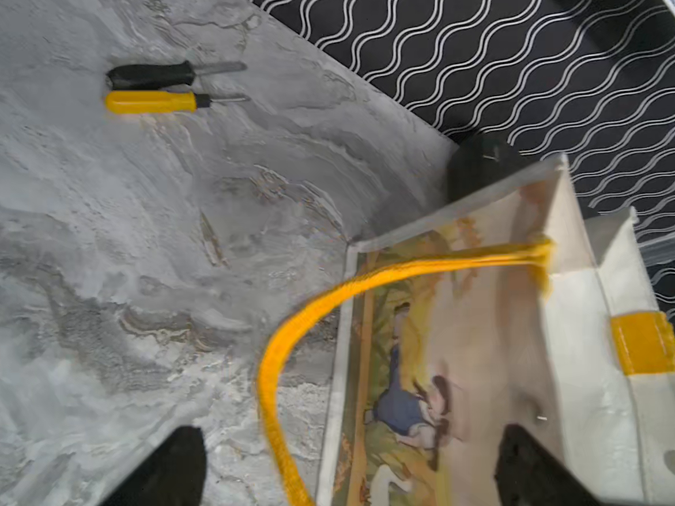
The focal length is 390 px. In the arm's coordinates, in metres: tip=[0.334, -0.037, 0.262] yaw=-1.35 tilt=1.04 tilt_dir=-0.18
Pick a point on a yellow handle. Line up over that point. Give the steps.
Yellow handle: at (124, 100)
Going straight down, the gripper lands at: (160, 438)
Offset right in the image ≈ -0.081 m
Offset up in the image ≈ 0.247 m
Image right, in the arm's axes = (cos(yaw), sin(yaw)) = (cos(-1.35), sin(-1.35)) = (0.219, -0.976)
Image up, in the arm's axes = (-sin(yaw), cos(yaw)) = (0.976, 0.219)
Move = offset right × image right + offset up × image up = -0.081 × (0.219, -0.976) + 0.247 × (0.976, 0.219) = (0.223, 0.133) m
Target = tip + move = (0.334, -0.037) + (0.223, 0.133) = (0.557, 0.096) m
Length of the move = √(0.223² + 0.133²) = 0.260 m
Lined up before the move (within 0.02 m)? 0.260 ≥ 0.02, so no
